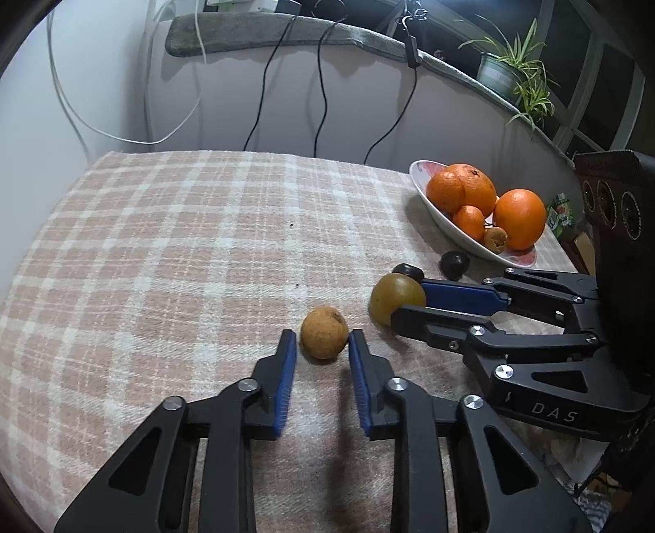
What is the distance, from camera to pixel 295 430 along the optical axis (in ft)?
0.32

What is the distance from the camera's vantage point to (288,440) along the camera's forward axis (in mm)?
95

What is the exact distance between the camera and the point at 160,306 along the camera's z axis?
4.79 inches

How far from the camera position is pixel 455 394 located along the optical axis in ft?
0.41

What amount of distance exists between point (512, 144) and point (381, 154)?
1.232 ft

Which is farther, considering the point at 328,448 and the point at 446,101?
the point at 446,101

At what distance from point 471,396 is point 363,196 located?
8.30 inches

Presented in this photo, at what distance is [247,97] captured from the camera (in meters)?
0.34

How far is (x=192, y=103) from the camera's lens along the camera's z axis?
32.5cm

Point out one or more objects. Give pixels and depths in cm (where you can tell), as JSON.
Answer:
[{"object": "checked tablecloth", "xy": [163, 254], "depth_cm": 14.4}, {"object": "small brown round fruit", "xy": [325, 333], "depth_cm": 11.6}, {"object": "potted plant", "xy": [513, 78]}, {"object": "plate", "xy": [446, 223], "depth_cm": 19.7}]

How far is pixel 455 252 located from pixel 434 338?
11.3 cm

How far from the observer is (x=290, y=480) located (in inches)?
3.24

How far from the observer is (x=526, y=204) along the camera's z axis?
0.625 ft

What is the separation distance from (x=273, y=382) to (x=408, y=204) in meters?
0.23

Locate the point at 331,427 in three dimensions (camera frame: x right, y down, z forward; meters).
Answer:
(0.004, 0.073, 0.103)

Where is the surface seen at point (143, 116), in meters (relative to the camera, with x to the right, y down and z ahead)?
(-0.327, -0.284, 0.303)

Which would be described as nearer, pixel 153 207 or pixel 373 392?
pixel 373 392

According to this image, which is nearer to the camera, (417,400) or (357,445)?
(417,400)
